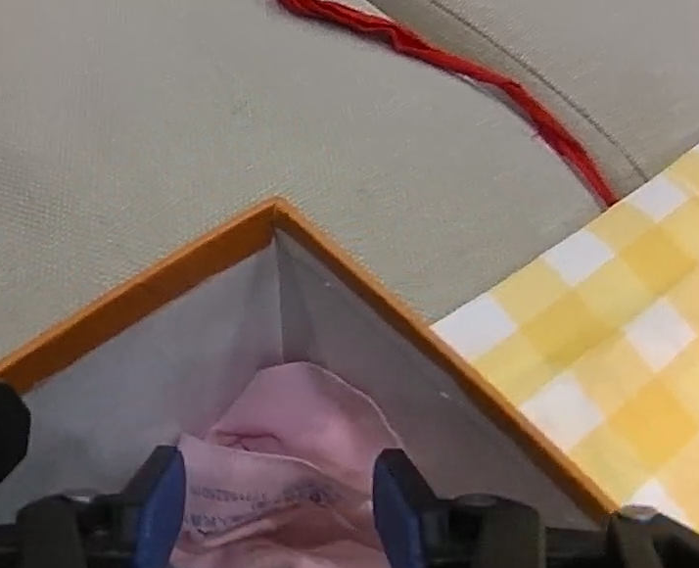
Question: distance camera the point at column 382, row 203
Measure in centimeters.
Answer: about 33.1 centimeters

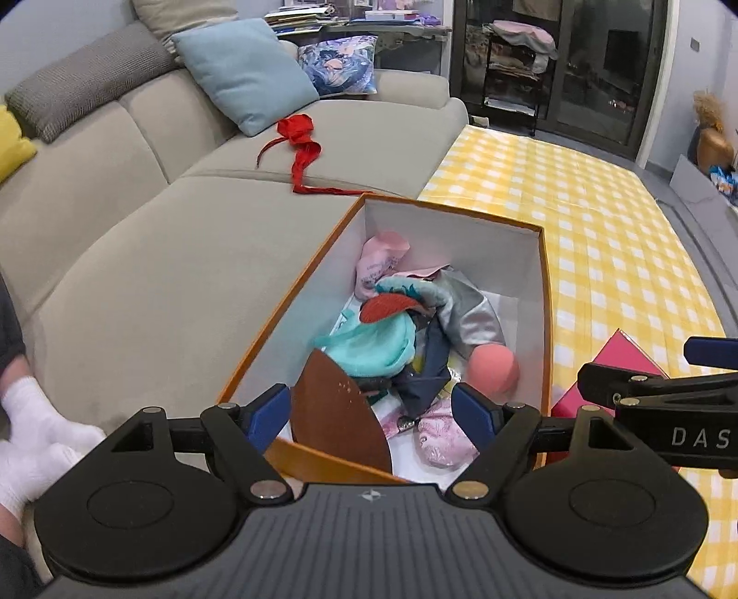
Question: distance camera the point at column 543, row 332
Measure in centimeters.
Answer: about 26.5 centimeters

